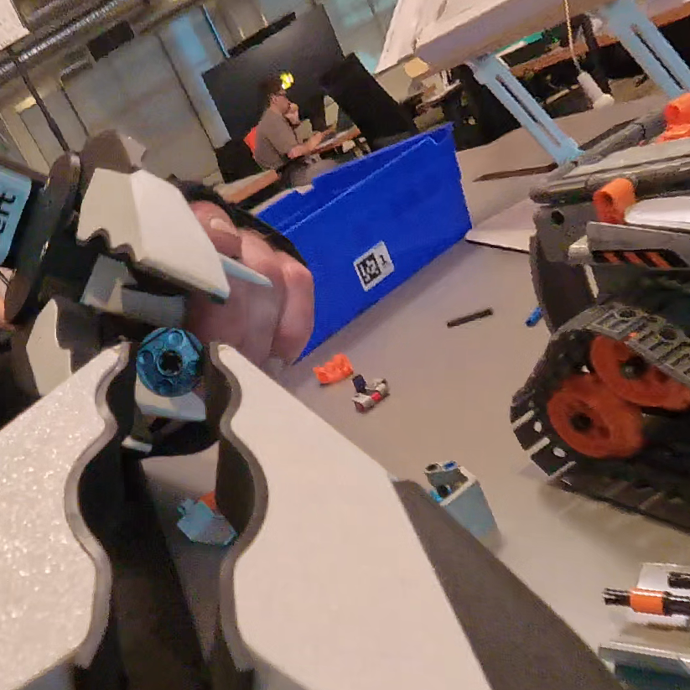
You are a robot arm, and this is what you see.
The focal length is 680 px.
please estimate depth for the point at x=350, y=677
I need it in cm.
about 7 centimeters

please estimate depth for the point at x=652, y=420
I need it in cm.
about 31 centimeters

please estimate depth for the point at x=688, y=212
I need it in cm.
about 23 centimeters

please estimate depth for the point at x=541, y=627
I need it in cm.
about 8 centimeters

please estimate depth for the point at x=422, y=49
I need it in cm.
about 63 centimeters

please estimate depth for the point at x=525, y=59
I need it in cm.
about 290 centimeters

